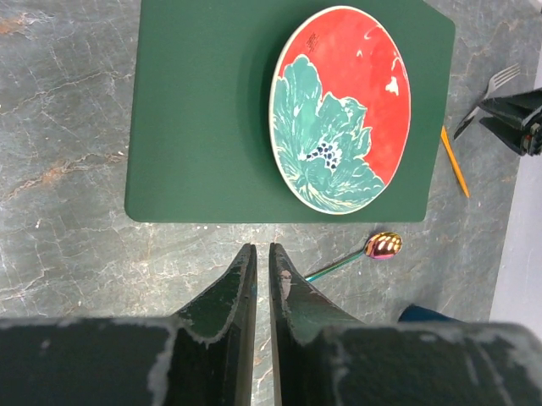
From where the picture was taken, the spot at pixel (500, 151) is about 695 mm away.
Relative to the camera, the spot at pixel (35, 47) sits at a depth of 246 mm.
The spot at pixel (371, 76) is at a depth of 422 mm.
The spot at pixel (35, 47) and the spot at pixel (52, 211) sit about 114 mm from each other.
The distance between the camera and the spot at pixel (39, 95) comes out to 252 mm.
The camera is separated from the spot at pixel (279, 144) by 350 mm.
